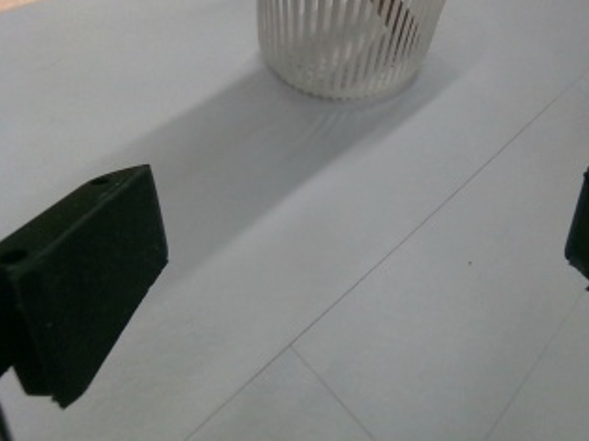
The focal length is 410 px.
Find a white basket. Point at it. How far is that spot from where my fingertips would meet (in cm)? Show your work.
Where the fingertips would meet: at (358, 199), depth ~ 10.8 cm
White basket: at (344, 40), depth ~ 23.6 cm
Forward = object depth - fingertip depth = 23.6 - 10.8 = 12.8 cm
Right of the fingertips ~ -0.2 cm
Down from the fingertips ~ -9.9 cm
Total distance = sqrt(forward**2 + right**2 + down**2) = sqrt(12.8**2 + (-0.2)**2 + (-9.9)**2) = 16.2 cm
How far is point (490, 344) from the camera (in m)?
0.208
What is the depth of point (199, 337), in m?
0.188
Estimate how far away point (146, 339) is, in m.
0.184
